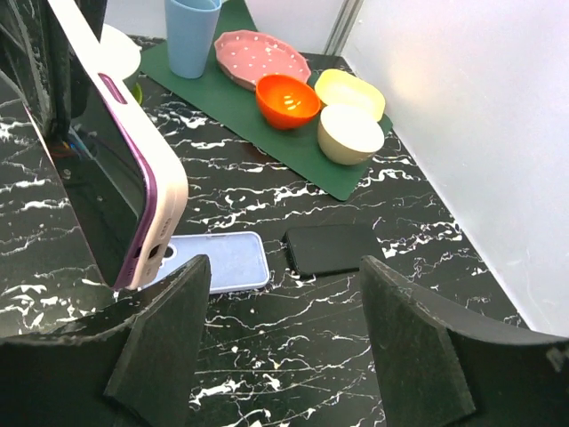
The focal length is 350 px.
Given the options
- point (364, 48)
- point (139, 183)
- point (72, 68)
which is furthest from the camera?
point (364, 48)

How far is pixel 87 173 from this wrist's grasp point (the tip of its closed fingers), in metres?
0.10

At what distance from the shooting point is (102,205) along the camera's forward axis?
5.87 inches

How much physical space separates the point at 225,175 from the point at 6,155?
0.889ft

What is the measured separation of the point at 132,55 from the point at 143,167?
1.534 ft

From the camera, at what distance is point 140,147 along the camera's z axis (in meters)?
0.12

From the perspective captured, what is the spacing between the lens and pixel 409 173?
2.169ft

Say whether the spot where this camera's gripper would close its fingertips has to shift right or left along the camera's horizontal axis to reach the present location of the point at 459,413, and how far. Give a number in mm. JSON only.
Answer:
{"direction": "right", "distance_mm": 35}

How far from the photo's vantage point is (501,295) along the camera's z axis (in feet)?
1.80

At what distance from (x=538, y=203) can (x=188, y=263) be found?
1.802ft

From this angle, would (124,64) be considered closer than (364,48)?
Yes

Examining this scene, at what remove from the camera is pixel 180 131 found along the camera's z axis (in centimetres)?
53.9

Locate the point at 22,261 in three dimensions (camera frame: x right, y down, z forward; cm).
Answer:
(-27.8, 4.7, 36.1)

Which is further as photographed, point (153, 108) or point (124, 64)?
point (153, 108)

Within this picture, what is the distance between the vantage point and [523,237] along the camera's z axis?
20.85 inches

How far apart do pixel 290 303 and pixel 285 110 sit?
1.117 ft

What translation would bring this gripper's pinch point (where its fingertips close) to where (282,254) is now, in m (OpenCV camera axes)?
(-0.006, 0.031, 0.318)

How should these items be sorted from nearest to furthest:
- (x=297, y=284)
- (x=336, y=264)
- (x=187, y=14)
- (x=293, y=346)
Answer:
(x=293, y=346) < (x=297, y=284) < (x=336, y=264) < (x=187, y=14)

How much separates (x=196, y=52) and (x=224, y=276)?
38.5 centimetres

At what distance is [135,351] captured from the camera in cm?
7.7

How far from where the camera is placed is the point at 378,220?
22.12 inches

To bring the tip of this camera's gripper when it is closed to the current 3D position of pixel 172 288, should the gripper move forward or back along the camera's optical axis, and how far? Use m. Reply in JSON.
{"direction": "back", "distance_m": 0.044}

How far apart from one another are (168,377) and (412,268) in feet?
1.58

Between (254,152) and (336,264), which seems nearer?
(336,264)

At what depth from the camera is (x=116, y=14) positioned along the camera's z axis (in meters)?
0.64

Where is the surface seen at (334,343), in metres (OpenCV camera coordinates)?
(0.056, 0.152, 0.417)

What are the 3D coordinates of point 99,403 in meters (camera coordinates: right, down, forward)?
(-0.035, 0.034, 0.063)
